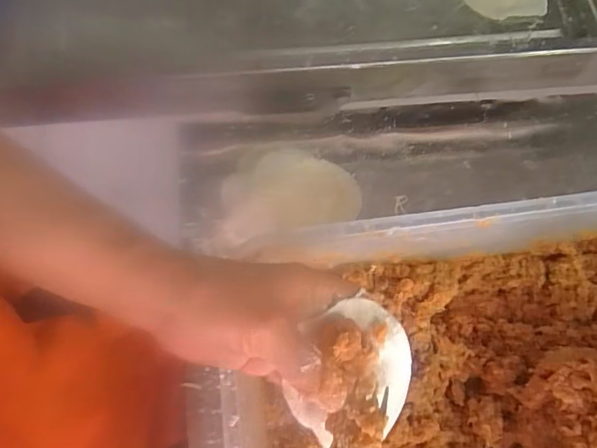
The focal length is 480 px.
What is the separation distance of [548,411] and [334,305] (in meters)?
0.211

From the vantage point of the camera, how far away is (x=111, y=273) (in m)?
0.268

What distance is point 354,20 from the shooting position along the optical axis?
1.505 ft

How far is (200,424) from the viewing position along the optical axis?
41.5 cm

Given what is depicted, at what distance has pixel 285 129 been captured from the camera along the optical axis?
513mm

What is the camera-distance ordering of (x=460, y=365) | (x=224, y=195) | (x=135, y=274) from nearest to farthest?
(x=135, y=274)
(x=460, y=365)
(x=224, y=195)

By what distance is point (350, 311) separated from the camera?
0.936 ft

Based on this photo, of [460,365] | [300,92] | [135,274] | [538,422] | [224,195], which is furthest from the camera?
[300,92]

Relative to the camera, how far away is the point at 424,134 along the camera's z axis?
545 mm

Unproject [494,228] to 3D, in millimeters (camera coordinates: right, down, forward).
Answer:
(150, 4, 357)

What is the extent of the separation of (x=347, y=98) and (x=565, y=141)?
11.17 inches

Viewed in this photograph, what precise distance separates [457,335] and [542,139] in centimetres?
32.8

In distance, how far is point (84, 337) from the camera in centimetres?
38.7

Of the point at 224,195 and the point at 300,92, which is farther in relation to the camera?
the point at 300,92

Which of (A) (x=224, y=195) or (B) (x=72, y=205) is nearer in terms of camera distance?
(B) (x=72, y=205)

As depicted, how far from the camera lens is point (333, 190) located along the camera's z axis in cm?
46.8

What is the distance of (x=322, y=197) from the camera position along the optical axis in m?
0.464

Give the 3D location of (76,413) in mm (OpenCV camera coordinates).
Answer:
(-156, 135, 362)

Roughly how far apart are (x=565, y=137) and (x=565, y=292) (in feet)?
0.839

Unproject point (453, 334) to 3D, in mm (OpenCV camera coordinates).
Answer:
(133, 95, 404)

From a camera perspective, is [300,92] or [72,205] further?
[300,92]

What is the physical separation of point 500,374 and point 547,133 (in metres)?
0.343

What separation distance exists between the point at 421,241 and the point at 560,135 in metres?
0.340
